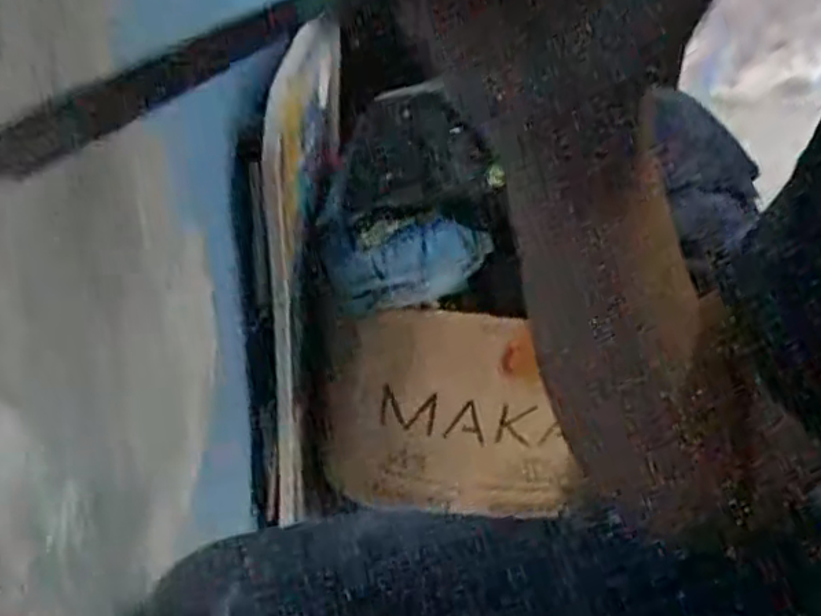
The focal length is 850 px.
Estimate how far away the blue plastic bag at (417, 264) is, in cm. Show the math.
Endpoints: (320, 259), (493, 247)
True size ≈ 16.4 cm
Apparent size = √((493 − 320)² + (259 − 247)²) = 173 px
Distance from the camera = focal length × true size ÷ apparent size = 850 × 16.4 ÷ 173 = 80.6 cm
